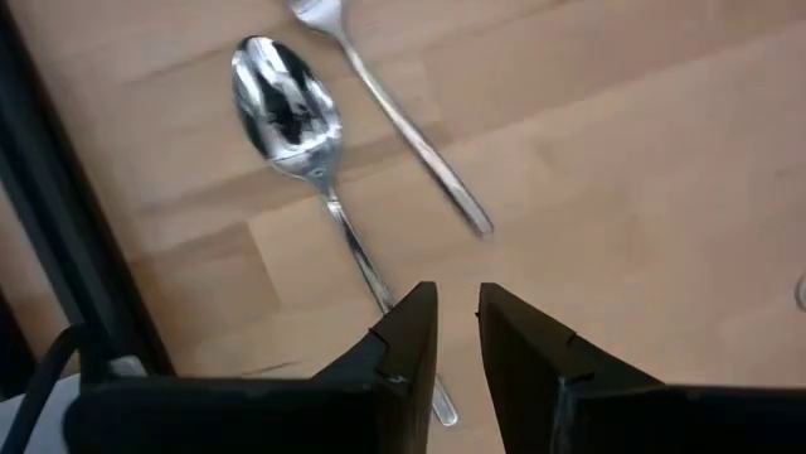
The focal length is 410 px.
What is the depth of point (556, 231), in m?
0.212
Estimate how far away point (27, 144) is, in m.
0.168
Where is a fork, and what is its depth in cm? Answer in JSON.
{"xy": [323, 23], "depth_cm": 18.8}
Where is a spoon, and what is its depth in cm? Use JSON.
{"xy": [283, 101], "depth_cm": 17.8}
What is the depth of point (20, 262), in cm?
18.6
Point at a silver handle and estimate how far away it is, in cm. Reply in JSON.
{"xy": [471, 209], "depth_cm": 20.6}
